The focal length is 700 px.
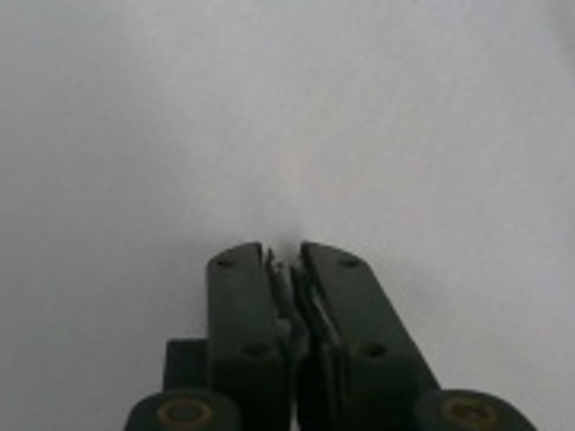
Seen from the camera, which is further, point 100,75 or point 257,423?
point 100,75

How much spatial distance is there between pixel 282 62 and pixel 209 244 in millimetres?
33

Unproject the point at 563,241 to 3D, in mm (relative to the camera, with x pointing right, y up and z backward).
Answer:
(45, -4, -119)

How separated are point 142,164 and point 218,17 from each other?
0.028 metres

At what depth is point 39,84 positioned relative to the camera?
11.4cm

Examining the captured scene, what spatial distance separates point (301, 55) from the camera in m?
0.119

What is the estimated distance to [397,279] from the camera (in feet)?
0.382

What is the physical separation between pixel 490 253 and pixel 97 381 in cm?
6.8

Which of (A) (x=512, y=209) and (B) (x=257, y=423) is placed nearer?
(B) (x=257, y=423)

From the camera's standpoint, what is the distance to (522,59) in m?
0.121

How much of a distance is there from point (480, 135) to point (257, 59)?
39 mm

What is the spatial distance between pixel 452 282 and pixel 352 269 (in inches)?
1.21

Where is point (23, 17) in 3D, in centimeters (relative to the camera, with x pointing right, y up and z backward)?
(-4.4, 3.3, -11.5)

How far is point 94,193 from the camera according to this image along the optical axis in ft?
0.372

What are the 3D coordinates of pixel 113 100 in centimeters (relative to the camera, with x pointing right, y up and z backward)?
(-2.9, 1.9, -11.5)

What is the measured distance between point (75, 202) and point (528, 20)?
8.1cm

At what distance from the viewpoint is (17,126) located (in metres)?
0.113

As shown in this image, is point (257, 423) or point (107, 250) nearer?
point (257, 423)

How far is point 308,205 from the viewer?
0.116 metres

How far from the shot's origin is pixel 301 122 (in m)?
0.118

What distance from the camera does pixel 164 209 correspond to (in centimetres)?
11.4
